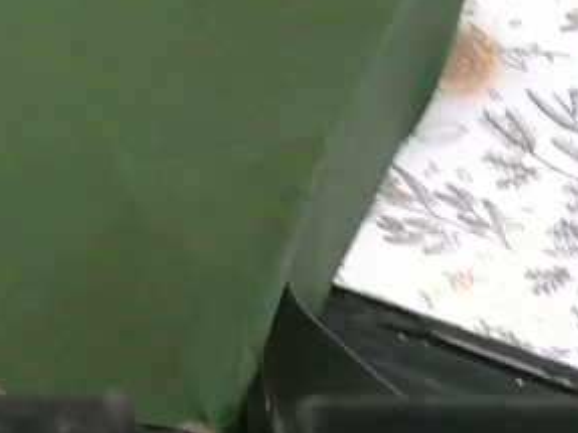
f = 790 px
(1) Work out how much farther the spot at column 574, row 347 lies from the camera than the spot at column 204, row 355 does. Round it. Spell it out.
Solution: Twenty-six centimetres.
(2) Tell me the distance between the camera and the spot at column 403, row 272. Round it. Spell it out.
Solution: Thirty-six centimetres.
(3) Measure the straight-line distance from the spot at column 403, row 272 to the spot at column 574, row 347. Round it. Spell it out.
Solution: Eight centimetres.
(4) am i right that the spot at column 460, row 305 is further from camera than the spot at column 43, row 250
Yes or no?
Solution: Yes.
